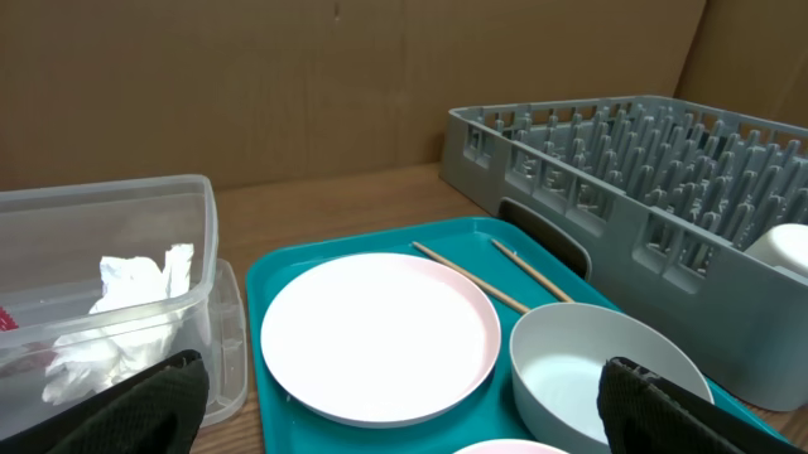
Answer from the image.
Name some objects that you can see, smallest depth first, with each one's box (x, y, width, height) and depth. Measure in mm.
white crumpled tissue: [42, 245, 151, 160]; 243 mm
teal tray: [246, 218, 537, 236]; 282 mm
white bowl: [510, 303, 203, 151]; 315 mm
pale pink plate: [261, 253, 240, 175]; 331 mm
clear plastic container: [0, 175, 247, 264]; 333 mm
gray dish rack: [442, 96, 366, 315]; 499 mm

